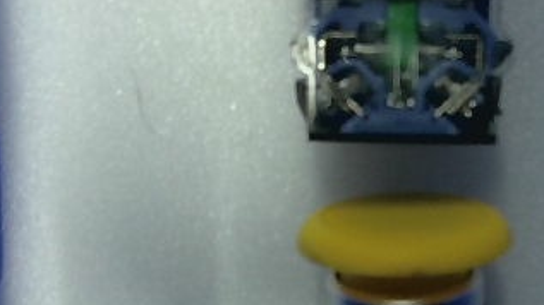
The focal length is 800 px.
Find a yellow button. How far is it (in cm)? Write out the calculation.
Pixel: (390, 235)
Edge pixels: (299, 240), (508, 231)
Size in the image = √((508 − 299)² + (240 − 231)²) = 209 px
True size ≈ 4.0 cm
Distance from the camera = focal length × true size ÷ size in the image = 800 × 4.0 ÷ 209 = 15.3 cm
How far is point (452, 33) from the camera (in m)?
0.136
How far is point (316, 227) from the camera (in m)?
0.151
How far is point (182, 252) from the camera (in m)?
0.171
